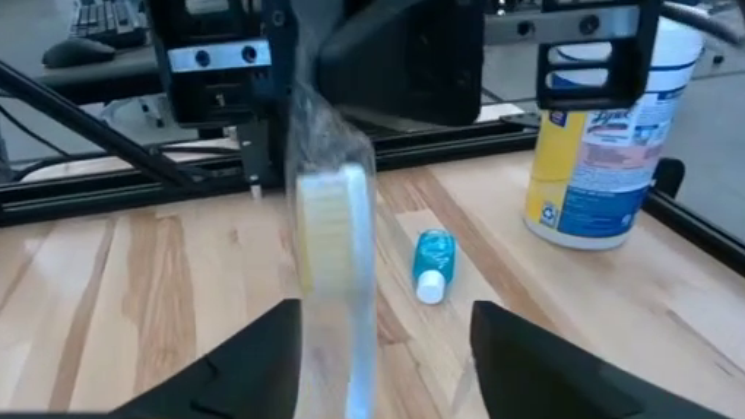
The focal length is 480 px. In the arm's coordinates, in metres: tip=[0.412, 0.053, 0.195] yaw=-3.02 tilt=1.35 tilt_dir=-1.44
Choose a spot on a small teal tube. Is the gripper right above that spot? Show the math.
Small teal tube: pixel (431, 263)
Spot straight below the gripper: below the picture
Gap right in the picture ≈ 0.061 m
Gap up in the picture ≈ 0.270 m
Picture right, in the arm's axes = (cos(yaw), sin(yaw)) = (cos(-3.02), sin(-3.02)) = (-0.993, -0.121)
Picture up, in the arm's axes = (-sin(yaw), cos(yaw)) = (0.121, -0.993)
Move = gap right · picture right + gap up · picture up = 0.061 · (-0.993, -0.121) + 0.270 · (0.121, -0.993) = (-0.028, -0.275) m
Target = tip + move = (0.412, 0.053) + (-0.028, -0.275) = (0.384, -0.222) m
Distance to move = √((-0.028)² + (-0.275)²) = 0.276 m
Lined up (within 0.02 m)? 0.276 ≥ 0.02, so no
